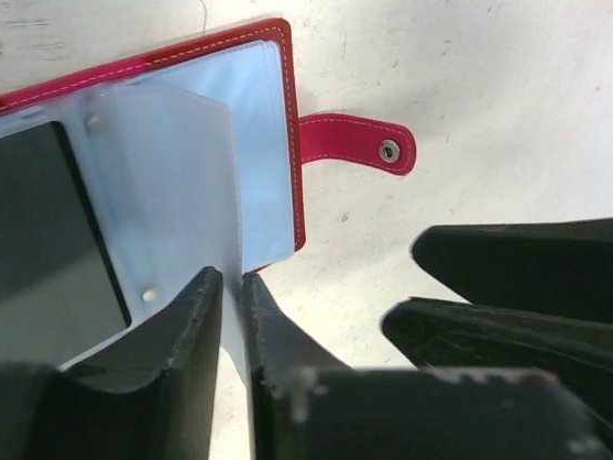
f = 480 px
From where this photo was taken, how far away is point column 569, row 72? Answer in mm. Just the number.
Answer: 346
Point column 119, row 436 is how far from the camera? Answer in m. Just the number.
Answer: 0.047
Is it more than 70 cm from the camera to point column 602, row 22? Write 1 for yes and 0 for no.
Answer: 0
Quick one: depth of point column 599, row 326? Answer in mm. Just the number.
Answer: 117
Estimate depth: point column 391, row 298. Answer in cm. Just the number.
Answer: 32.2
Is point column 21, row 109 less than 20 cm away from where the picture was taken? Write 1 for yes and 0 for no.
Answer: 1
